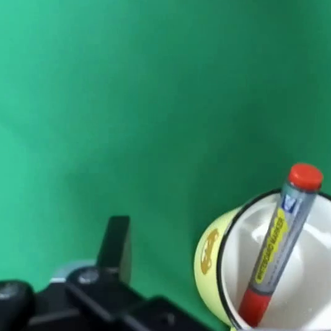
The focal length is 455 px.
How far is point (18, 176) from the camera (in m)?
0.32
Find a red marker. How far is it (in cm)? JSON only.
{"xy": [277, 243], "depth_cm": 25.7}
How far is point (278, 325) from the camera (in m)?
0.29
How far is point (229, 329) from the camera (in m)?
0.33
